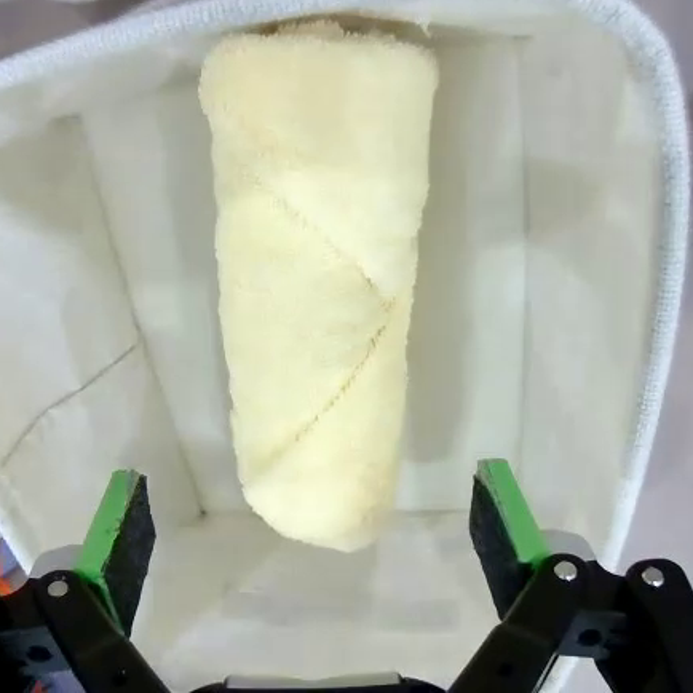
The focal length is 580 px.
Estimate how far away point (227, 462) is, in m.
0.335
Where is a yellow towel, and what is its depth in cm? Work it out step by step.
Location: (315, 269)
Edge pixels: (218, 275), (414, 292)
Size in pixels = √((414 - 218)² + (292 - 275)²) = 197 px
Physical size ≈ 7.1 cm
Distance = focal length · physical size / size in pixels = 580 · 7.1 / 197 = 20.9 cm
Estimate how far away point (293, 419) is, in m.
0.222
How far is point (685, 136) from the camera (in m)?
0.098
